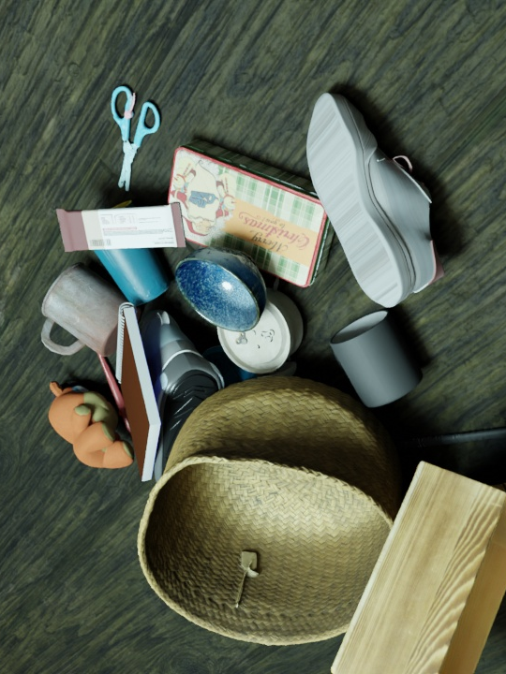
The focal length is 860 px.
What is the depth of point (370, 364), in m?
0.975
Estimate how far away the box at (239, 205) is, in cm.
100.9
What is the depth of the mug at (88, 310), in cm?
117.2
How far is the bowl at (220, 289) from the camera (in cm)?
100.1
